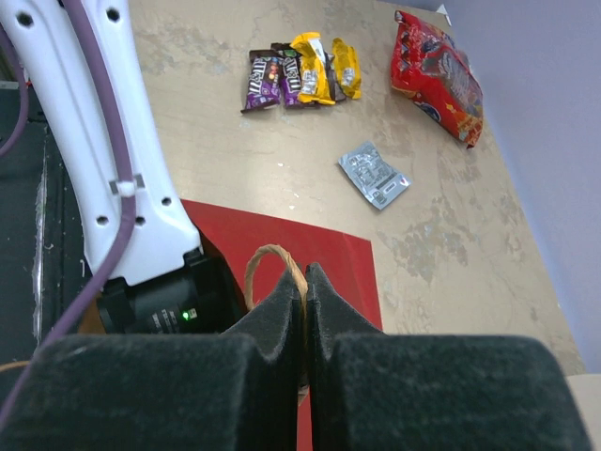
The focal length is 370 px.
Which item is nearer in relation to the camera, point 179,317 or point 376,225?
point 179,317

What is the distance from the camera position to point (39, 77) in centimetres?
15.9

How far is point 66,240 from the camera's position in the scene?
0.428 m

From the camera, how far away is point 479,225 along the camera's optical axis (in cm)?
65.5

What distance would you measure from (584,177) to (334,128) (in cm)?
43.7

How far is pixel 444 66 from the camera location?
0.627 metres

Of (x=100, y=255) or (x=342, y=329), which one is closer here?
(x=342, y=329)

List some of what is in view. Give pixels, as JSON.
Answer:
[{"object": "bag", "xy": [282, 244]}]

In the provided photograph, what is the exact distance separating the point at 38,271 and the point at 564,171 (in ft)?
2.674

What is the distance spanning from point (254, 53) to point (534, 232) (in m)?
0.605

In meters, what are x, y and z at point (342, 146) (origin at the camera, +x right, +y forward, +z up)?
(0.059, 0.617, 0.141)

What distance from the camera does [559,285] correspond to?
0.659 m

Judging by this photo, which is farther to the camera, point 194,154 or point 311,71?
point 311,71

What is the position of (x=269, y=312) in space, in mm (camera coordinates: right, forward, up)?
(-9, 93, -21)

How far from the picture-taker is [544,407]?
30 millimetres

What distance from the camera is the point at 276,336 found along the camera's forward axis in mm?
76

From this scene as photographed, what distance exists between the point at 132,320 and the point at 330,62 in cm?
56.3

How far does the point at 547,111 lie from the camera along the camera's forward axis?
26.60 inches
